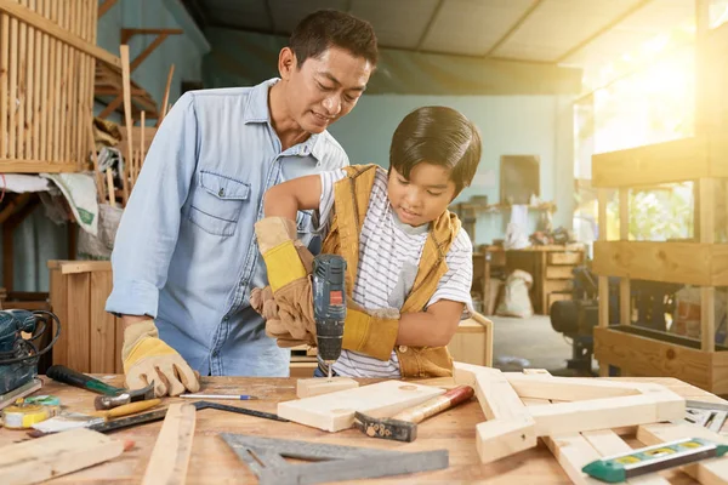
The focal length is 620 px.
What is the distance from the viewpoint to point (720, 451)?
3.11ft

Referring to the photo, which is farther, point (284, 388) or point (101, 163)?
point (101, 163)

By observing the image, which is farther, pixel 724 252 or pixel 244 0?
pixel 244 0

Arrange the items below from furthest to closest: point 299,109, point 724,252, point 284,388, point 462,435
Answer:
point 724,252
point 299,109
point 284,388
point 462,435

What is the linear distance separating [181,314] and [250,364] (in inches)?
10.8

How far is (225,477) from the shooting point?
3.01ft

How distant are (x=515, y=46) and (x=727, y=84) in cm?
713

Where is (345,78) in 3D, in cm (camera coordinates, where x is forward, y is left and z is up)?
(169, 5, 45)

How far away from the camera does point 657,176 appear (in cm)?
315

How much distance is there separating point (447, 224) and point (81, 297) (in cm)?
232

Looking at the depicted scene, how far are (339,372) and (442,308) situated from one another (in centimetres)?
36

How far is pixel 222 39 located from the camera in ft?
34.1

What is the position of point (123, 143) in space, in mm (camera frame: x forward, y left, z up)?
(4508, 1740, 715)

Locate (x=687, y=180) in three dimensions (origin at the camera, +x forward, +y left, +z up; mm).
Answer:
(2973, -1541, 298)

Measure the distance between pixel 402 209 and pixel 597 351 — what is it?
8.24 feet

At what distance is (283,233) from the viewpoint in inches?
59.0

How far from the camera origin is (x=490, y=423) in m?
1.02

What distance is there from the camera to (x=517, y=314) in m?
8.98

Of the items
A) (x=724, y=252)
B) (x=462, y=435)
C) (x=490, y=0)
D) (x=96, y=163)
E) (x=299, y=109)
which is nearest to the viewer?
(x=462, y=435)

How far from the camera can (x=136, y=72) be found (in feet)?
21.4

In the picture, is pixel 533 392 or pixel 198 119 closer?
pixel 533 392

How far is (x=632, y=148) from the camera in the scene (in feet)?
10.9

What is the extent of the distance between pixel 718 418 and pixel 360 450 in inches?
28.0
